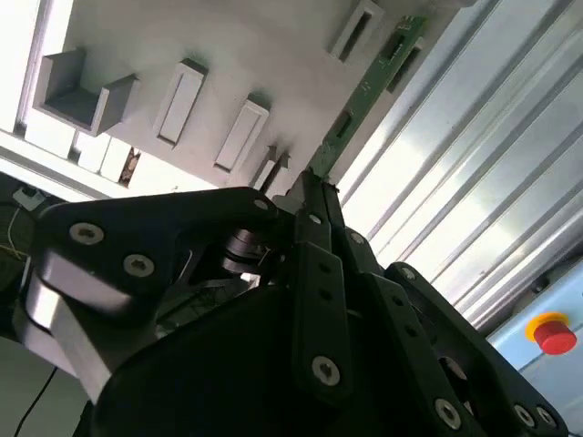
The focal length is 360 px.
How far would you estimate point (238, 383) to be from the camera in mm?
63

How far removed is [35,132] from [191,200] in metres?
0.24

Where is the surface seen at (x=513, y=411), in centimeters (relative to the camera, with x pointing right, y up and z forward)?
(5.0, -4.4, 8.0)

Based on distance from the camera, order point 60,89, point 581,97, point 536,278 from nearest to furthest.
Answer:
1. point 60,89
2. point 581,97
3. point 536,278

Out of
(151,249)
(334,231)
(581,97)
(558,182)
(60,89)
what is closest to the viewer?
(151,249)

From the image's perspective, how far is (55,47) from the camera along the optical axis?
236 millimetres

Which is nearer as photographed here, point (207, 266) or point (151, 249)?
point (151, 249)

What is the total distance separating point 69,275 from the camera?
6.8cm

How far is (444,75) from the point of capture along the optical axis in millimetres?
247

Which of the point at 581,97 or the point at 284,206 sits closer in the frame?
the point at 284,206

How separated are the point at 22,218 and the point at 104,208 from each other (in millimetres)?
1472

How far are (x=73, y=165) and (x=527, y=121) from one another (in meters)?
0.34

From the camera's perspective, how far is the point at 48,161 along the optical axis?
0.907 ft

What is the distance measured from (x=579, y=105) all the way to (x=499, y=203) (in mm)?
87

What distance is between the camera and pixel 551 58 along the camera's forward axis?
0.793ft

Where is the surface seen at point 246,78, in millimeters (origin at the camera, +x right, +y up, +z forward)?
(-29, 91, 240)

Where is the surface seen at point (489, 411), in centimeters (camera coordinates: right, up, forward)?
(4.7, -4.7, 8.4)

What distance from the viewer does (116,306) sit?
6.8 centimetres

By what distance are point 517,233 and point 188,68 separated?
0.973 ft

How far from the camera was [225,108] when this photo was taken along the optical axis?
249 millimetres

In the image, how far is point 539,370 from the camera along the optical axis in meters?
0.35

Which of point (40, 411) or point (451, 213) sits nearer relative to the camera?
point (451, 213)

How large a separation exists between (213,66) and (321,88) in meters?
0.07
